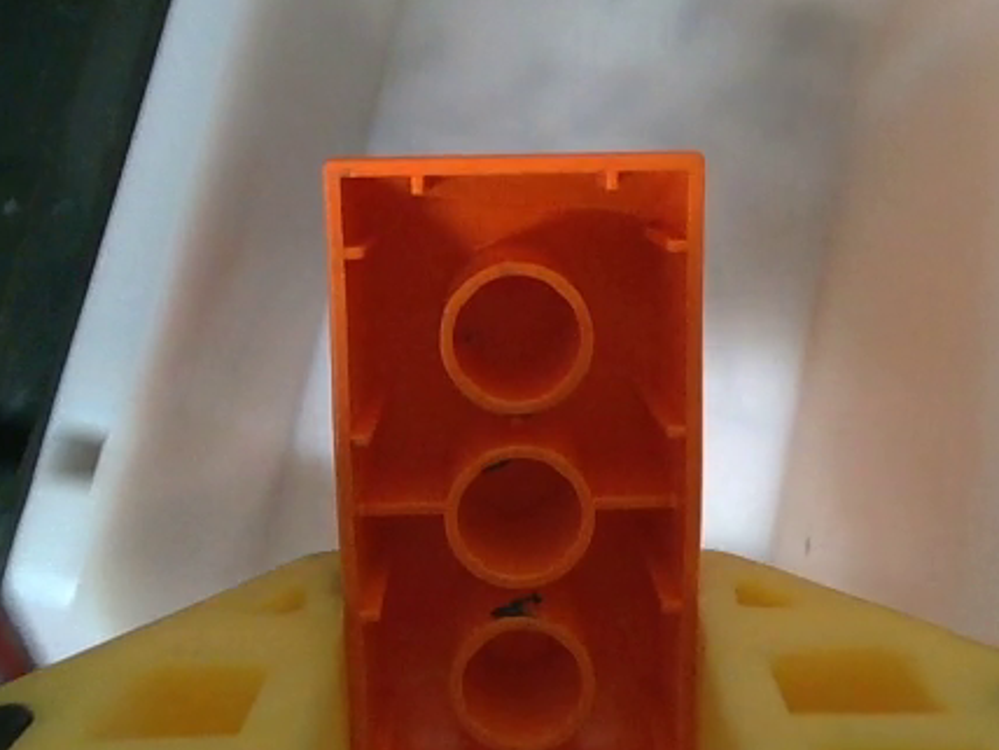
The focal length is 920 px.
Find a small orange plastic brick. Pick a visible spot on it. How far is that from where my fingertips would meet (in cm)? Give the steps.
Where the fingertips would meet: pixel (518, 599), depth ≈ 9.3 cm
Small orange plastic brick: pixel (517, 297), depth ≈ 8.3 cm
Ahead = object depth − fingertip depth = 8.3 − 9.3 = -1.0 cm
Right of the fingertips ≈ 0.0 cm
Down from the fingertips ≈ -3.1 cm
Total distance = √(ahead² + right² + down²) = √((-1.0)² + 0.0² + (-3.1)²) = 3.3 cm
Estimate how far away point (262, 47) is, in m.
0.126
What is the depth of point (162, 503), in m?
0.125
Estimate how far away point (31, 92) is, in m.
0.198
